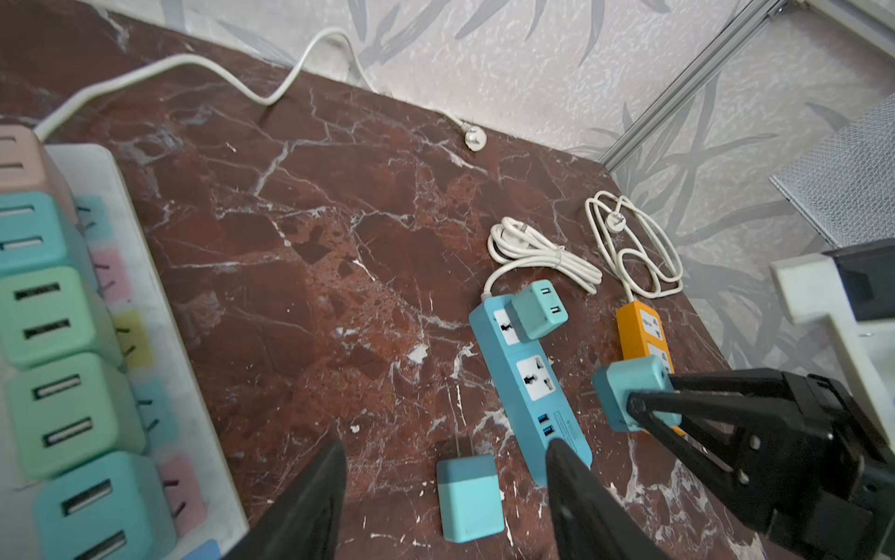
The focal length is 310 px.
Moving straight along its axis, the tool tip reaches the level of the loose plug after 6.9cm.
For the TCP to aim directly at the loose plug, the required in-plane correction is 1.7cm to the right and 14.1cm down.
